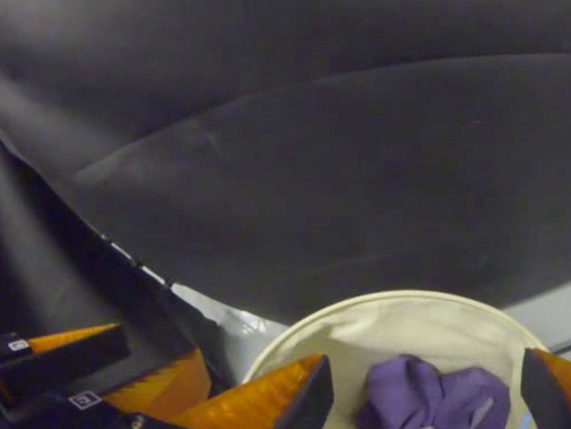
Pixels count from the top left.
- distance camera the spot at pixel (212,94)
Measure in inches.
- 16.8 inches
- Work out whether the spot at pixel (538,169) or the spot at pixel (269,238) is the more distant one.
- the spot at pixel (269,238)
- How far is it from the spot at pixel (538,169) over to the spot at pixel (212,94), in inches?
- 18.0 inches
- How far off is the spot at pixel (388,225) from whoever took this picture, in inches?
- 21.8 inches
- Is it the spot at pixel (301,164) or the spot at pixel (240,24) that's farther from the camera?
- the spot at pixel (301,164)
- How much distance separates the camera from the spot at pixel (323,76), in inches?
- 14.9 inches
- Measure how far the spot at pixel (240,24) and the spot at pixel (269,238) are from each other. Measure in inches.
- 15.2 inches
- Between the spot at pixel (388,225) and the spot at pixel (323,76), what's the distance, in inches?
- 11.5 inches
